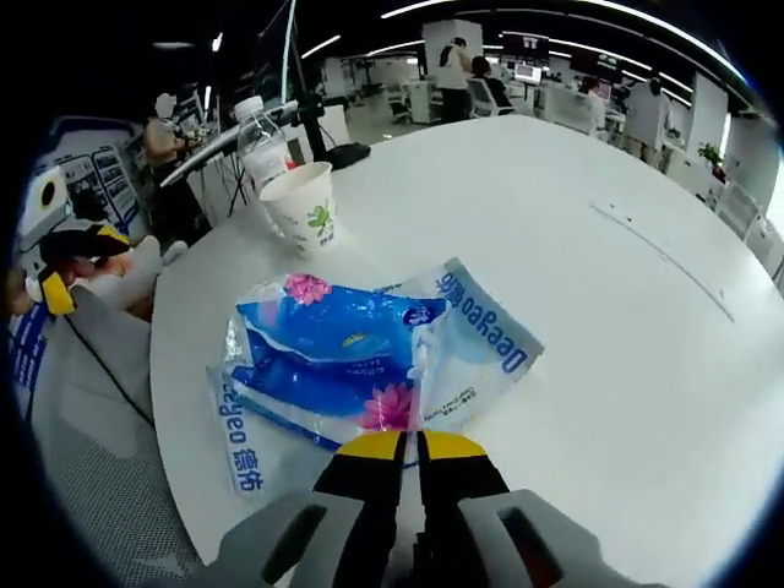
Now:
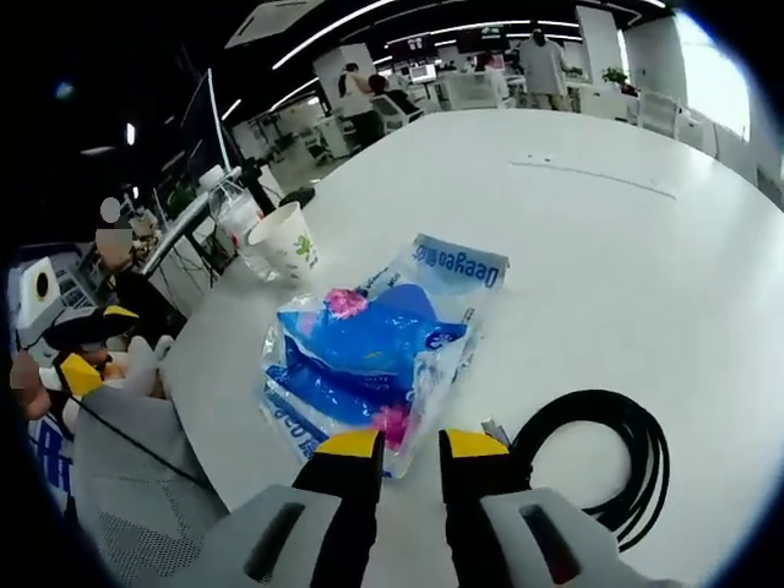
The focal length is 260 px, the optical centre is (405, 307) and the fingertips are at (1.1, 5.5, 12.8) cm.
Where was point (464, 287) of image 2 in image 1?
[480, 354]
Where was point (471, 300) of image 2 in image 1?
[478, 377]
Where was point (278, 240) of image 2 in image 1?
[290, 206]
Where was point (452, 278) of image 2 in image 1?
[471, 336]
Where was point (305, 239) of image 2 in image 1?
[324, 210]
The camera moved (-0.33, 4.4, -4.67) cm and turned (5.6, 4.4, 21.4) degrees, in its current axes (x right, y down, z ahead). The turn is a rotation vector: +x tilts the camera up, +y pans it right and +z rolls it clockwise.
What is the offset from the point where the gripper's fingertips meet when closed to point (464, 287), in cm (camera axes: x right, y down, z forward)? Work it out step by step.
In image 1: (480, 354)
Lens distortion: small
Corrected for the turn = (480, 354) rotated by (-5.6, -4.4, -21.4) degrees = (477, 352)
Parallax in y = 352 − 287 = 65 px
Pixels from centre = 352 − 307 = 45 px
Depth = (focal length × move down − pixels from centre × move ahead) / parallax = (260 × 4.4 − 45 × (-4.67)) / 65 = (1144 − (-210.15)) / 65 = 1354.15 / 65 = 20.8 cm
Right of the camera ≈ 4.9 cm
Down from the camera ≈ -1.6 cm
From the fingertips = (right, down, depth) − fingertips = (4.9, -1.6, 20.8) − (1.1, 5.5, 12.8) = (3.8, -7.1, 8.0) cm
Would the fingertips close on that exact spot? no
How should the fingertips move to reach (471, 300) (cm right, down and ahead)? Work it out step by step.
In image 1: (478, 377)
Lens distortion: small
Corrected for the turn = (478, 377) rotated by (-5.6, -4.4, -21.4) degrees = (484, 374)
Parallax in y = 374 − 300 = 74 px
Pixels from centre = 374 − 307 = 67 px
Depth = (focal length × move down − pixels from centre × move ahead) / parallax = (260 × 4.4 − 67 × (-4.67)) / 74 = (1144 − (-312.89)) / 74 = 1456.89 / 74 = 19.7 cm
Right of the camera = (x − centre x) × depth / focal length = (471 − 405) × 19.7 / 260 = 5.0 cm
Down from the camera = (y − centre y) × depth / focal length = (300 − 307) × 19.7 / 260 = -0.5 cm
From the fingertips = (right, down, depth) − fingertips = (5.0, -0.5, 19.7) − (1.1, 5.5, 12.8) = (3.9, -6.0, 6.9) cm
Would the fingertips close on that exact spot? no
